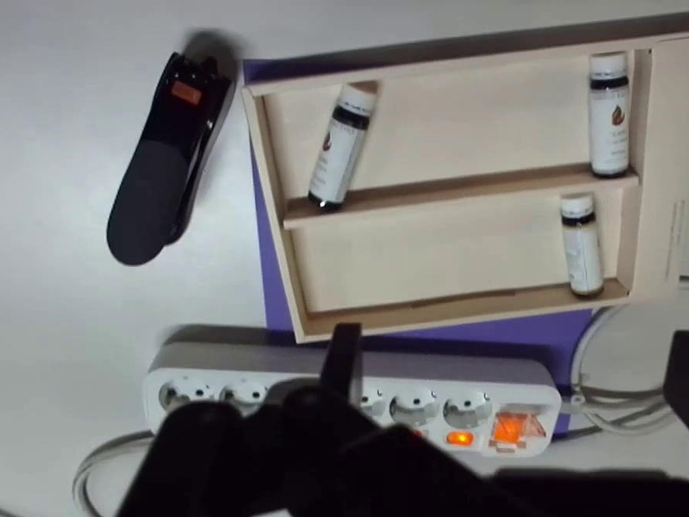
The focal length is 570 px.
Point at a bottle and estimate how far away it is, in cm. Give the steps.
Position in the image: (358, 94)
Edge pixels: (321, 208), (362, 82)
Size in pixels = √((362 − 321)² + (208 − 82)²) = 133 px
Real size ≈ 8.4 cm
Distance = focal length × real size / size in pixels = 570 × 8.4 / 133 = 36.0 cm
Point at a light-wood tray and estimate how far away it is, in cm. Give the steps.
Position in the image: (437, 249)
Edge pixels: (473, 55), (515, 316)
Size in pixels = √((515 − 473)² + (316 − 55)²) = 264 px
Real size ≈ 19.0 cm
Distance = focal length × real size / size in pixels = 570 × 19.0 / 264 = 41.0 cm
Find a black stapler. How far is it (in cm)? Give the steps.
Position in the image: (147, 220)
Edge pixels: (133, 265), (200, 63)
Size in pixels = √((200 − 133)² + (265 − 63)²) = 213 px
Real size ≈ 12.5 cm
Distance = focal length × real size / size in pixels = 570 × 12.5 / 213 = 33.5 cm
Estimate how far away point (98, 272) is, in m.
0.407
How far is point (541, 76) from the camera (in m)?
0.374
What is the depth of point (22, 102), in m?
0.352
